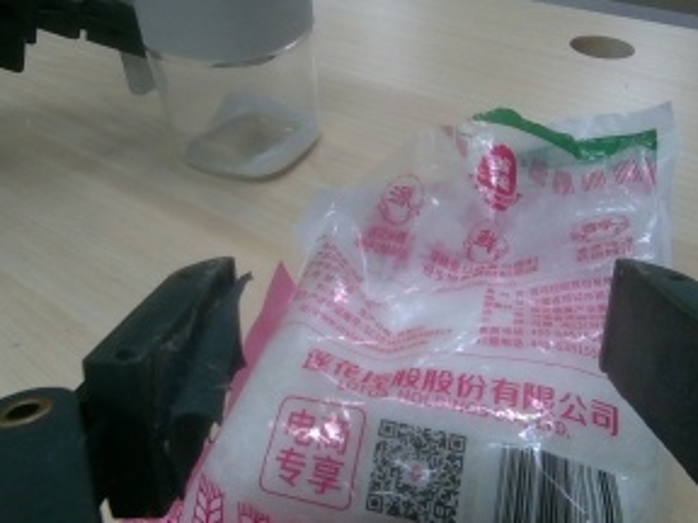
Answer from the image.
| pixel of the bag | column 466, row 371 |
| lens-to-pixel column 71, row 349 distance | 21.1 centimetres |
